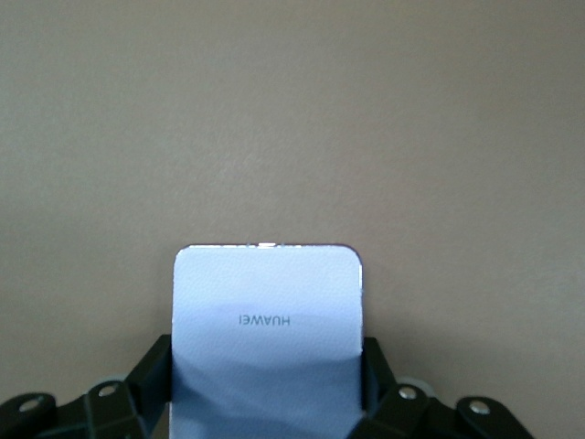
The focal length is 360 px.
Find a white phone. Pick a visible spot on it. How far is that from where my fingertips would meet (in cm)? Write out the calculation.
Where the fingertips would meet: pixel (271, 349), depth ~ 16.4 cm
White phone: pixel (267, 315), depth ~ 14.0 cm
Ahead = object depth - fingertip depth = 14.0 - 16.4 = -2.4 cm
Right of the fingertips ~ 0.0 cm
Down from the fingertips ~ -2.3 cm
Distance = sqrt(ahead**2 + right**2 + down**2) = sqrt((-2.4)**2 + 0.0**2 + (-2.3)**2) = 3.3 cm
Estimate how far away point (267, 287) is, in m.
0.141
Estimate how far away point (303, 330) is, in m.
0.139
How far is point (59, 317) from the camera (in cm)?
15.6
